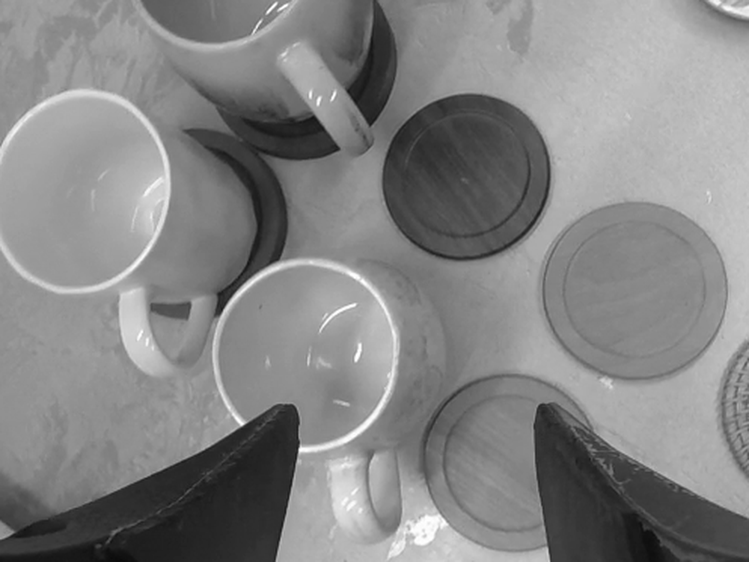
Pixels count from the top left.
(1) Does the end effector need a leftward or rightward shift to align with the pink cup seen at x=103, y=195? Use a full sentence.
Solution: The lateral correction needed for the pink cup seen at x=103, y=195 is to the left.
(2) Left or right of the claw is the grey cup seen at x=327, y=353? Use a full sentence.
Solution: To grasp the grey cup seen at x=327, y=353, the jaws have to slide left.
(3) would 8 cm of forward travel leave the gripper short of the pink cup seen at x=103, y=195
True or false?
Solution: True
